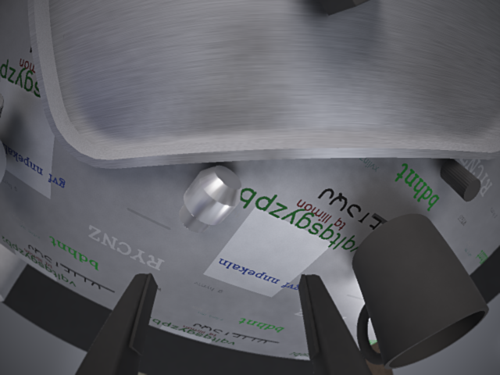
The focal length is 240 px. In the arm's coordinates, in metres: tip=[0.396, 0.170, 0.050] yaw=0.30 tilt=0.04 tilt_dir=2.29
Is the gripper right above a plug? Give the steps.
Plug: pixel (210, 198)
Going straight down, the gripper lands at: (231, 217)
Error right in the image ≈ -0.006 m
Error up in the image ≈ 0.030 m
Image right, in the arm's axes = (cos(yaw), sin(yaw)) = (cos(0.30), sin(0.30)) = (0.955, 0.296)
Image up, in the arm's axes = (-sin(yaw), cos(yaw)) = (-0.296, 0.955)
Move = error right × image right + error up × image up = -0.006 × (0.955, 0.296) + 0.030 × (-0.296, 0.955) = (-0.015, 0.027) m
New position = tip + move = (0.396, 0.170) + (-0.015, 0.027) = (0.381, 0.197) m
Length of the move = √((-0.015)² + 0.027²) = 0.031 m
Lined up (within 0.02 m)? 0.031 ≥ 0.02, so no
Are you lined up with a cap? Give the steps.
Cap: pixel (460, 180)
Going straight down, the gripper lands at: (231, 217)
Error right in the image ≈ 0.136 m
Error up in the image ≈ 0.037 m
Image right, in the arm's axes = (cos(yaw), sin(yaw)) = (cos(0.30), sin(0.30)) = (0.955, 0.296)
Image up, in the arm's axes = (-sin(yaw), cos(yaw)) = (-0.296, 0.955)
Move = error right × image right + error up × image up = 0.136 × (0.955, 0.296) + 0.037 × (-0.296, 0.955) = (0.119, 0.076) m
New position = tip + move = (0.396, 0.170) + (0.119, 0.076) = (0.515, 0.246) m
Length of the move = √(0.119² + 0.076²) = 0.141 m
Lined up (within 0.02 m)? 0.141 ≥ 0.02, so no
